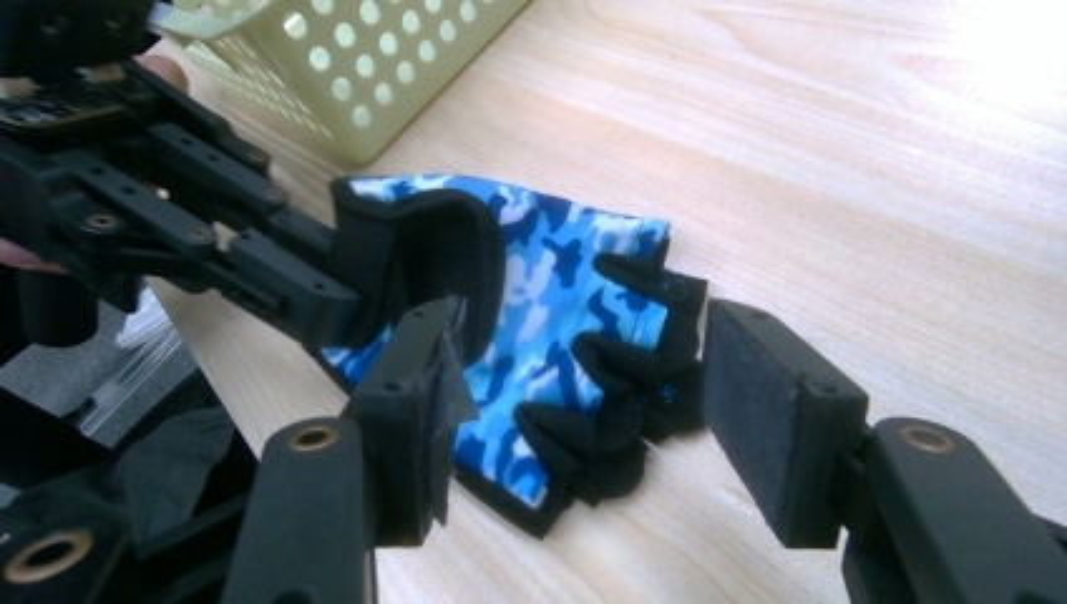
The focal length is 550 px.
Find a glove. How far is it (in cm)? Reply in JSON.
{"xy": [580, 376], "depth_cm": 14.8}
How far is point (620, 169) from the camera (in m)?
0.21
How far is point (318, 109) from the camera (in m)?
0.24
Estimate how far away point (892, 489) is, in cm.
6.0
